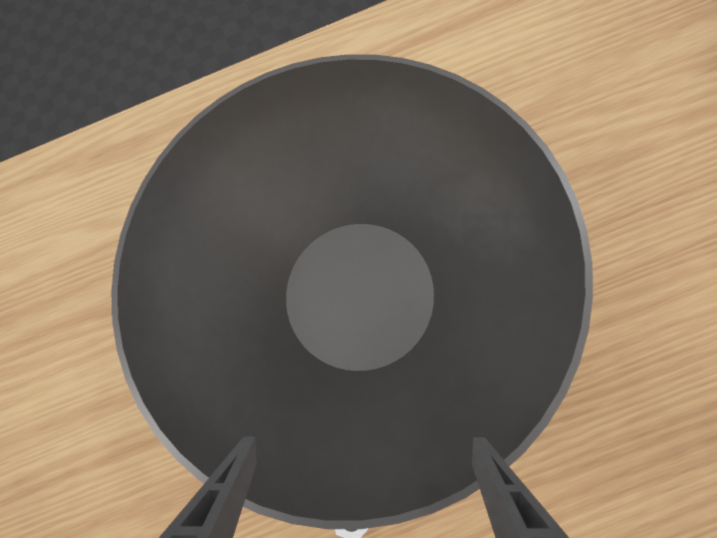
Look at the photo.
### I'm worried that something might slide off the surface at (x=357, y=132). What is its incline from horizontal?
Roughly 54°.

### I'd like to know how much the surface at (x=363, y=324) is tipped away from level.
Roughly 0°.

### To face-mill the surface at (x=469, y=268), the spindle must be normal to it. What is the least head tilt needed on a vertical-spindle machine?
Roughly 49°.

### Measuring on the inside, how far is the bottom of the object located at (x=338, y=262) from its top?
Roughly 8 centimeters.

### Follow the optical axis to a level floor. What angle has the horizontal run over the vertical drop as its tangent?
Roughly 15°.

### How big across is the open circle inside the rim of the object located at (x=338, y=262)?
Roughly 20 centimeters.

